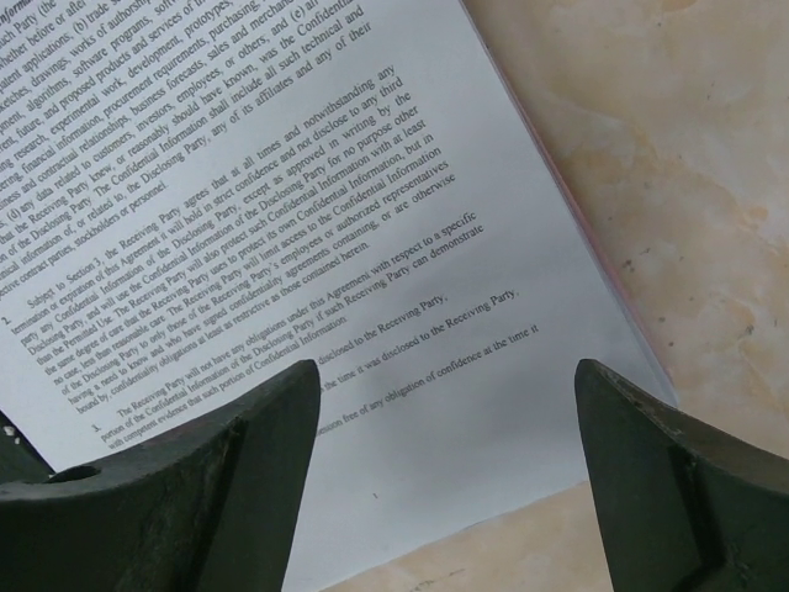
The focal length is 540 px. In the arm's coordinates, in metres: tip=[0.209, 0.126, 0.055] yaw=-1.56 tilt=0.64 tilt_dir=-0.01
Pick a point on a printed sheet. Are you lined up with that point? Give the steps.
Printed sheet: at (247, 184)
Spot straight below the gripper: (447, 342)
Error right in the image ≈ -0.065 m
Error up in the image ≈ 0.051 m
Image right, in the arm's axes = (cos(yaw), sin(yaw)) = (cos(-1.56), sin(-1.56)) = (0.011, -1.000)
Image up, in the arm's axes = (-sin(yaw), cos(yaw)) = (1.000, 0.011)
Move = error right × image right + error up × image up = -0.065 × (0.011, -1.000) + 0.051 × (1.000, 0.011) = (0.050, 0.066) m
Target = tip + move = (0.209, 0.126) + (0.050, 0.066) = (0.259, 0.192) m
Distance to move = √(0.050² + 0.066²) = 0.083 m
Lined up (within 0.02 m)? 0.083 ≥ 0.02, so no
